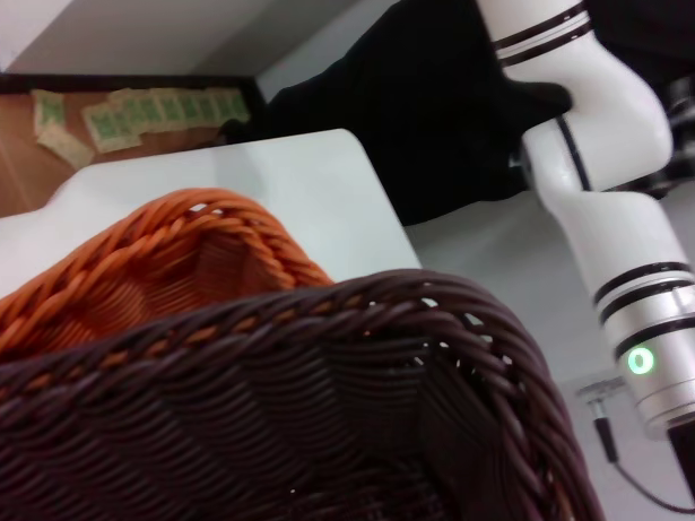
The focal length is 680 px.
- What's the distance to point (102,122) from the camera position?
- Approx. 135.8 centimeters.
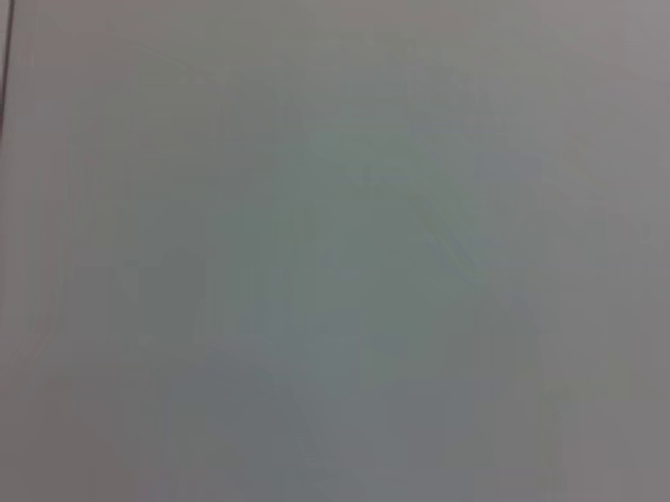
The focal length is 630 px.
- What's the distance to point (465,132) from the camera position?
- Approx. 35.4 centimeters.
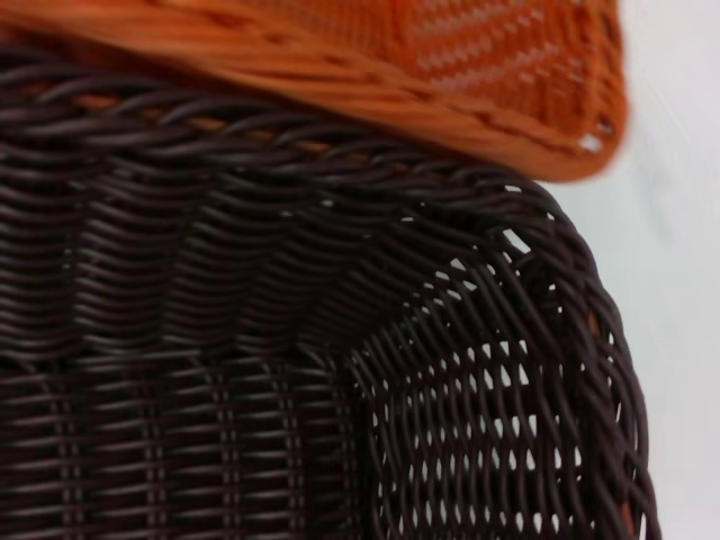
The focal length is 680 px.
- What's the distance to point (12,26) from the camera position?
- Approx. 13.7 centimeters.
